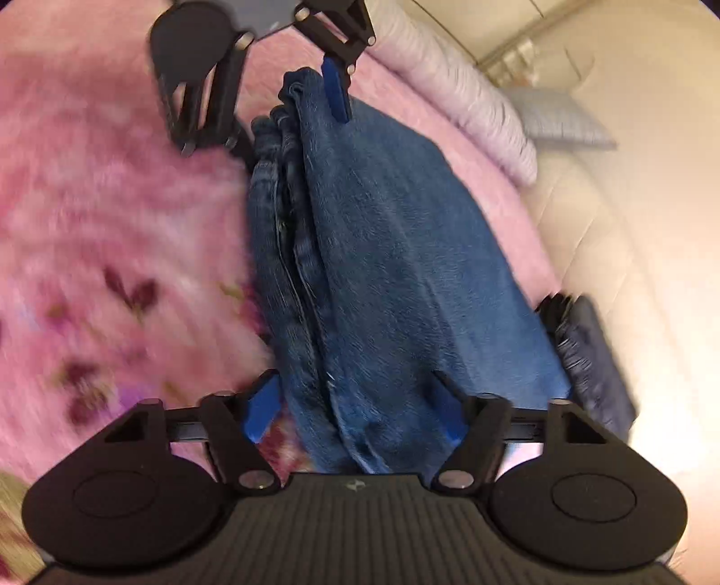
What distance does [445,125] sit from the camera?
30.27 inches

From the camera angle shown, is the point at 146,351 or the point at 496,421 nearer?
the point at 496,421

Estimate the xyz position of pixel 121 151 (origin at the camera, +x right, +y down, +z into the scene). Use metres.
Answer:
(-0.167, -0.110, 0.172)

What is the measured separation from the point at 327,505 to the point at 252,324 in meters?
0.159

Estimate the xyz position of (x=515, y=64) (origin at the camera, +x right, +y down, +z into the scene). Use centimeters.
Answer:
(90.7, -145.7, 146.3)

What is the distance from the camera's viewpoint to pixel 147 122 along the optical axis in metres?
0.196

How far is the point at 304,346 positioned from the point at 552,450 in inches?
4.63

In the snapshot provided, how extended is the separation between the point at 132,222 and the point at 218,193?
71mm

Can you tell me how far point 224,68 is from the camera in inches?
5.77

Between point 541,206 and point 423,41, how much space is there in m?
0.625

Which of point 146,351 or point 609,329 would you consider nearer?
point 146,351

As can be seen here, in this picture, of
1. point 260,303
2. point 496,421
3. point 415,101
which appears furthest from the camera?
point 415,101

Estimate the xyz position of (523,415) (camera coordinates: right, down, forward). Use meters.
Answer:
(0.046, 0.030, 0.086)

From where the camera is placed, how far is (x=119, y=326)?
0.461ft

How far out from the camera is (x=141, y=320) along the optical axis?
150 millimetres

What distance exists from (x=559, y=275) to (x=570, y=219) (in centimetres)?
19.0

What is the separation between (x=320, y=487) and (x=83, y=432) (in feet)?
0.429

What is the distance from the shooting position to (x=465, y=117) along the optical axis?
0.802 metres

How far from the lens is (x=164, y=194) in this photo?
187 millimetres

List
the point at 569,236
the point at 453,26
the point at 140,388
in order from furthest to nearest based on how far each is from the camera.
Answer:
the point at 453,26 → the point at 569,236 → the point at 140,388

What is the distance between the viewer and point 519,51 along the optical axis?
1.413 metres

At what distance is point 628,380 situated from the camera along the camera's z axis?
2.282 ft
